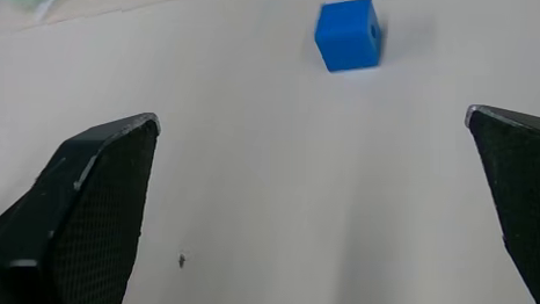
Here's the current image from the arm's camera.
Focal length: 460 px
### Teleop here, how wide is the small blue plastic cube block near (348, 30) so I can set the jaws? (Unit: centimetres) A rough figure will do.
4 centimetres

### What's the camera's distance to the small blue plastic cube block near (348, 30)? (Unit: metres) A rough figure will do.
0.23 metres

